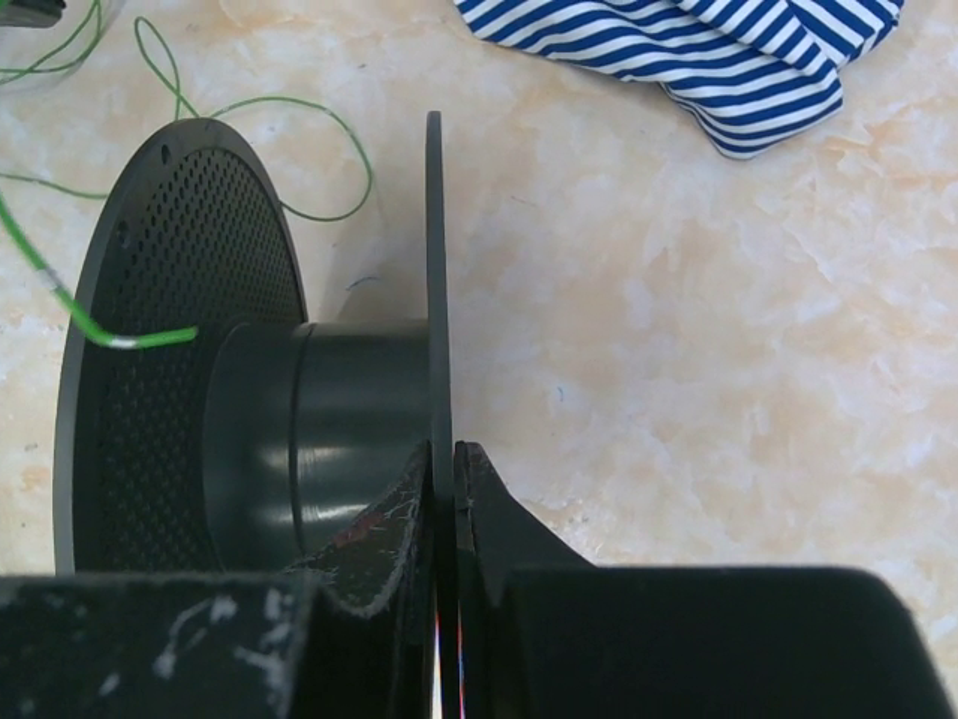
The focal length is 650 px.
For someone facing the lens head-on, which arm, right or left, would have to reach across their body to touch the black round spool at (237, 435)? left
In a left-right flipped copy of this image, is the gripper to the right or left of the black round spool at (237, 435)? left
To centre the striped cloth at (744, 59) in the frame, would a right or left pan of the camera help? right
